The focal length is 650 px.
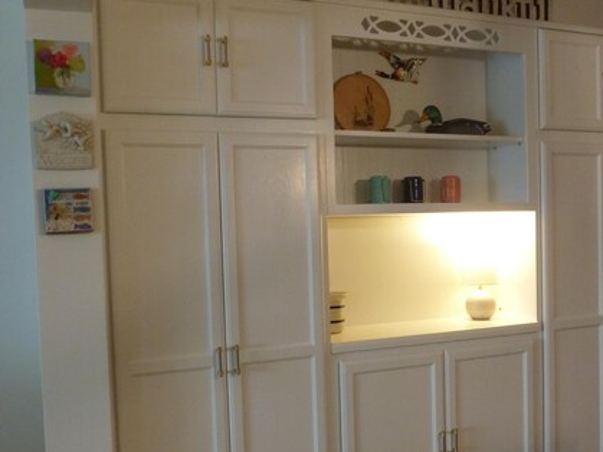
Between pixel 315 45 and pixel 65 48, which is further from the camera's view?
pixel 315 45

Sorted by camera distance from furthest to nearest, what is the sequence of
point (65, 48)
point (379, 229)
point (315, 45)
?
1. point (379, 229)
2. point (315, 45)
3. point (65, 48)

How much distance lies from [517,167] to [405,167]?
1.58 ft

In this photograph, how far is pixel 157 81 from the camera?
219 centimetres

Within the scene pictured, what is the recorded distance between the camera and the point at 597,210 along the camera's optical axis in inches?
108

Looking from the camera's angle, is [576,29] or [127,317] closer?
[127,317]

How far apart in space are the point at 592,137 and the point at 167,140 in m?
1.80

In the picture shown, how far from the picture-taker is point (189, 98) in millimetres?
2217

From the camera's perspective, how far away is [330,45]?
2.41 metres

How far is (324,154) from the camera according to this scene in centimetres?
236

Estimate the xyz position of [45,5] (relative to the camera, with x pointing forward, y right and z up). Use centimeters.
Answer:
(195, -73, 63)

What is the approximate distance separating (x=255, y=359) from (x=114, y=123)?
91cm

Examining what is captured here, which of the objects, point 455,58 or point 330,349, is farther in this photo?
point 455,58

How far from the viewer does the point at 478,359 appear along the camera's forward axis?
2543mm

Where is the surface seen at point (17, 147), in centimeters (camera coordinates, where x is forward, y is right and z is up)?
(239, -100, 27)

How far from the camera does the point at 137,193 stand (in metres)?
2.16

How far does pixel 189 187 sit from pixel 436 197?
1.16m

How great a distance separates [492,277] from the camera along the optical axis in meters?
2.80

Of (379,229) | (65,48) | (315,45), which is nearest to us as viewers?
(65,48)

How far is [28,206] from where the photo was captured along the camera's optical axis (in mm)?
2390

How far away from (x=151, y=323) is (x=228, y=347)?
0.88ft

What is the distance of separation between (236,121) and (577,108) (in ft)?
4.89

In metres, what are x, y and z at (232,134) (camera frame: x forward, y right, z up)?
(2.26, -0.23, 0.31)
